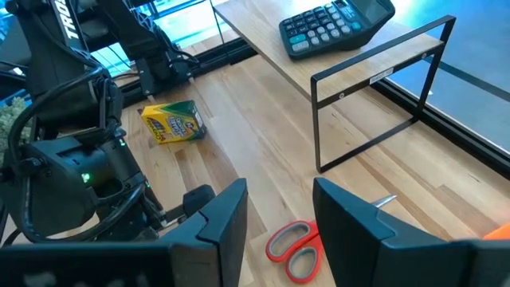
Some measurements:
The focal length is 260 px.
is the scissors at [307, 244] left of the jaws
Write 1 for yes and 0 for no.
Answer:
0
How far back from the lens is the scissors at [307, 244]? (in inches)
Answer:
13 inches
